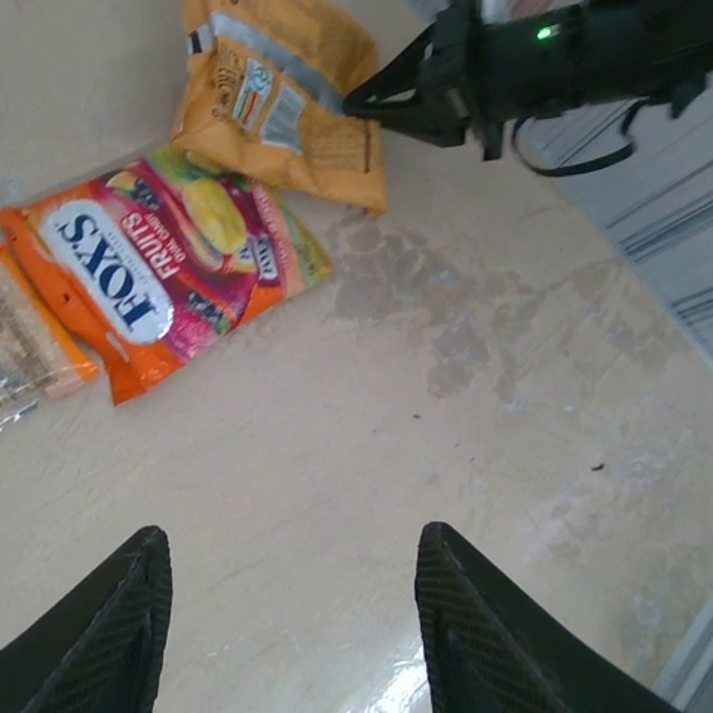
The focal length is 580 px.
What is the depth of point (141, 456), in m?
0.332
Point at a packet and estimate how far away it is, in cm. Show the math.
Location: (162, 253)
Opposite edges: (55, 312), (258, 183)
Span in pixels = √((258 - 55)² + (312 - 183)²) = 241 px
Actual span ≈ 15.0 cm
Distance from the camera = focal length · actual span / span in pixels = 580 · 15.0 / 241 = 36.1 cm
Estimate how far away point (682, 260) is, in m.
0.507
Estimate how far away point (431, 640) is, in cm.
9.0
